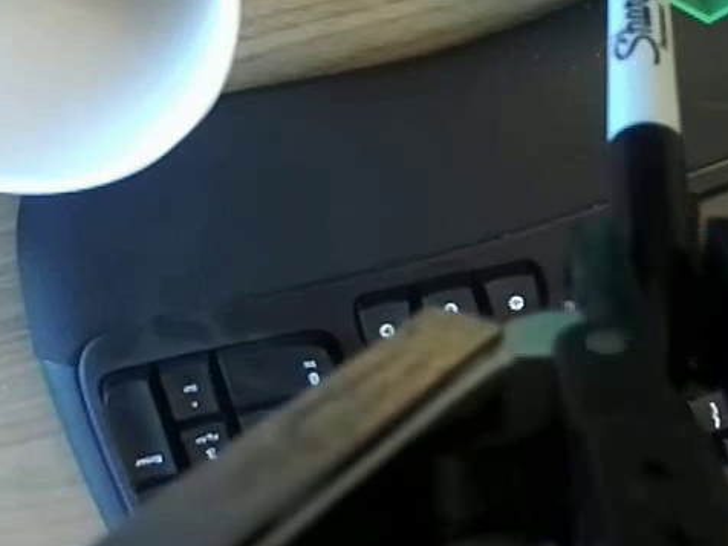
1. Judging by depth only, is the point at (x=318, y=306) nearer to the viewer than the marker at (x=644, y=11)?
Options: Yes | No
No
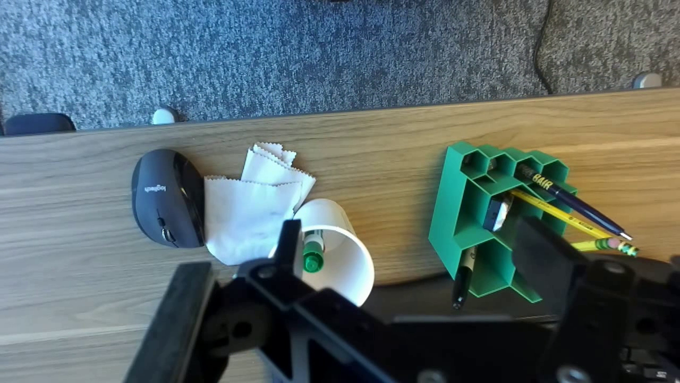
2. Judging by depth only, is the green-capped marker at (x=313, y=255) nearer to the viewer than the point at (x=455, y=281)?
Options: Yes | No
Yes
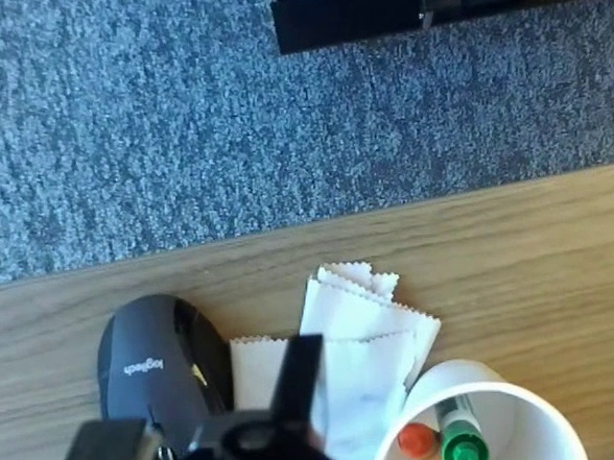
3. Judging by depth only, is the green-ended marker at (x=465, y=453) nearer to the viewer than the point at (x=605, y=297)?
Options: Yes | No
Yes
